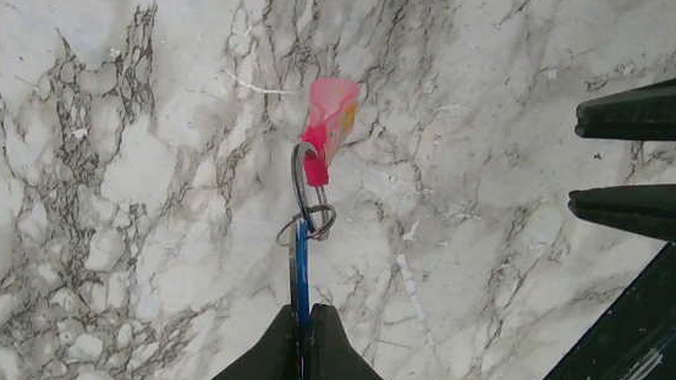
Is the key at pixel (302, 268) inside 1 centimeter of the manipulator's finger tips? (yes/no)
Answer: No.
